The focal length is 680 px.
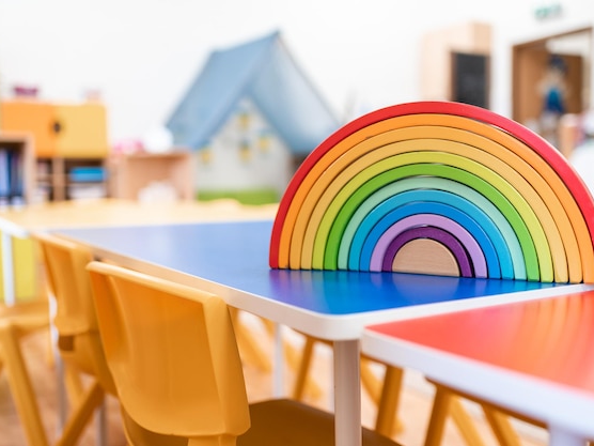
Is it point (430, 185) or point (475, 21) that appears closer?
point (430, 185)

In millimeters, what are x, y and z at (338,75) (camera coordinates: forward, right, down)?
(8784, 529, -1897)

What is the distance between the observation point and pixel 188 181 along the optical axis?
21.6ft

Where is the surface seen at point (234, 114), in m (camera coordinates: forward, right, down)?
(8.09, -0.74, -1.28)

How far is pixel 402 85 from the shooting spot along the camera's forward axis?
8939 mm

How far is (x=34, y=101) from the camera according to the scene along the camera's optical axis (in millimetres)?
6104

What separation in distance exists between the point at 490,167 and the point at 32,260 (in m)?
4.48

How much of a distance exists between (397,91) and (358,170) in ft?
26.9

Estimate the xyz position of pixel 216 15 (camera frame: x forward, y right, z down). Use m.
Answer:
(8.10, -0.95, -2.45)

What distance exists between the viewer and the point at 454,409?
1.86 m

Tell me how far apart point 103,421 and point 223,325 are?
1062mm

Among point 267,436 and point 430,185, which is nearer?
point 430,185

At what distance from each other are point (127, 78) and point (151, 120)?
51 centimetres

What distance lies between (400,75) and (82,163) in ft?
14.3

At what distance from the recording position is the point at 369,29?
354 inches

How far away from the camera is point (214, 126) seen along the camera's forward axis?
6.52 m

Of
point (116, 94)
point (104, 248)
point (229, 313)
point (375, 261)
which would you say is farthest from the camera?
point (116, 94)

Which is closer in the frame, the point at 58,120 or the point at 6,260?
the point at 6,260

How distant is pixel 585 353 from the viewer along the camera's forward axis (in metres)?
0.53

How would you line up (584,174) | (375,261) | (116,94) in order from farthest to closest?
(116,94), (584,174), (375,261)

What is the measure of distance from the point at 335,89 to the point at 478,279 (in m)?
8.06

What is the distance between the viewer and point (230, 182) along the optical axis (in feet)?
26.6

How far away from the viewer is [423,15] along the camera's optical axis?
29.3 ft
